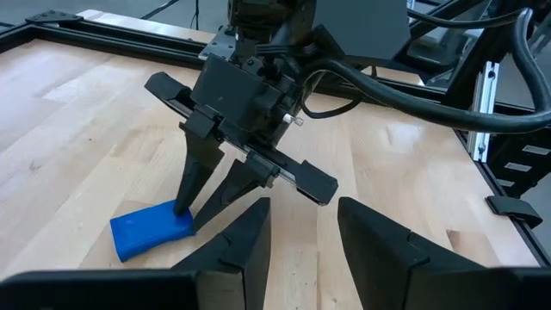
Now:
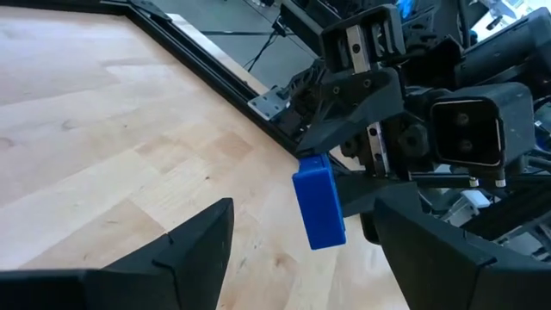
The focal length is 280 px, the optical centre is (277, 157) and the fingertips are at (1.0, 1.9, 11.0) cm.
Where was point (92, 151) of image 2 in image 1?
[70, 177]
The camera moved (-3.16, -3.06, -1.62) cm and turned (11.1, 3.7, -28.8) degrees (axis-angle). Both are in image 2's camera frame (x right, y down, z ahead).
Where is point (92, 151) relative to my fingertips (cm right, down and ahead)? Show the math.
Same point in image 1: (70, 177)
Lens distortion: small
Corrected for the turn = (70, 177) rotated by (-11.1, -3.7, 28.8) degrees = (46, 119)
Shift in x = 46 - 92 = -46 px
Pixels from centre = 46 - 277 = -231 px
Depth = (focal length × move right - pixels from centre × move ahead) / shift = (280 × (-3.16) - (-231) × (-1.62)) / (-46) = (-884.8 - 374.22) / (-46) = -1259.02 / (-46) = 27.4 cm
Right of the camera ≈ -18.4 cm
Down from the camera ≈ -0.6 cm
From the fingertips = (right, down, depth) - fingertips = (-18.4, -0.6, 27.4) - (1.0, 1.9, 11.0) = (-19.4, -2.5, 16.4) cm
Between the fingers? no
